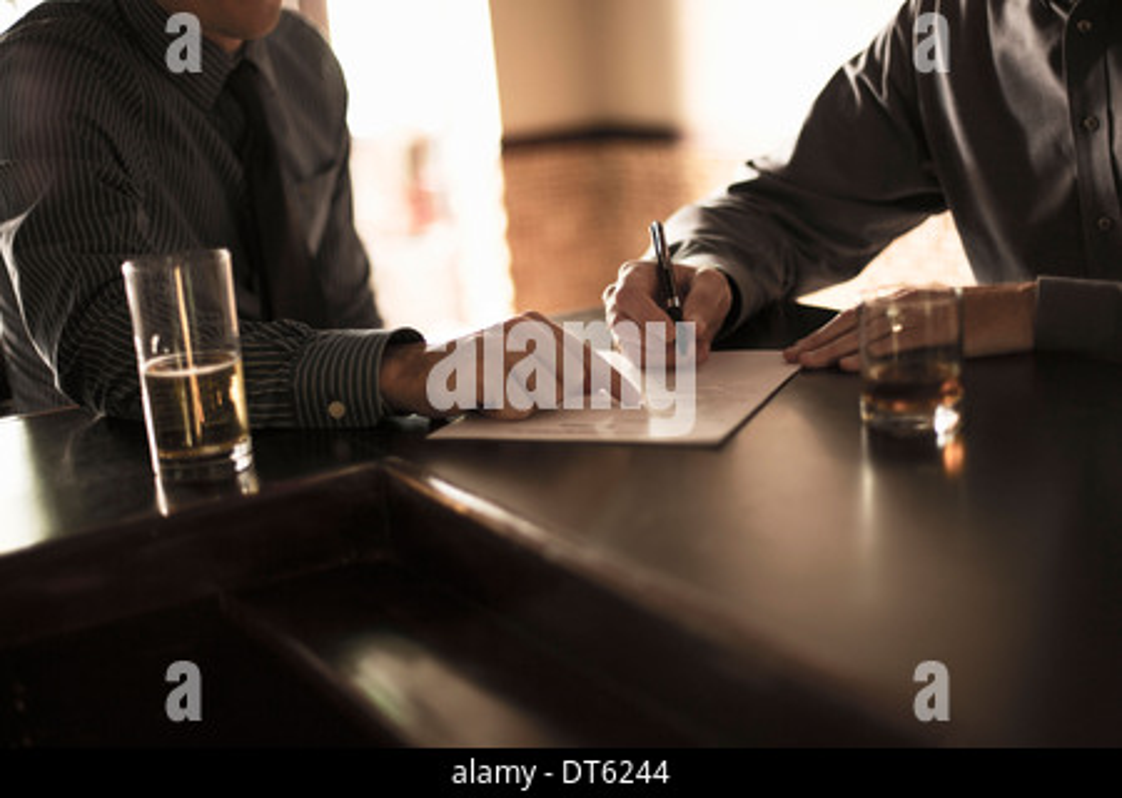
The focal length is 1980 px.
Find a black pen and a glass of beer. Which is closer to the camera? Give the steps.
Black pen: pixel (666, 273), depth ≈ 162.9 cm
Glass of beer: pixel (190, 362), depth ≈ 133.2 cm
Depths: 133.2 < 162.9
Closer: glass of beer
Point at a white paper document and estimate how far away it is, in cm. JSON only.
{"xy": [654, 410], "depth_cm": 138.7}
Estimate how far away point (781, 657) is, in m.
1.02
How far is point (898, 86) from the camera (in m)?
1.90
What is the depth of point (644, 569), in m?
1.10
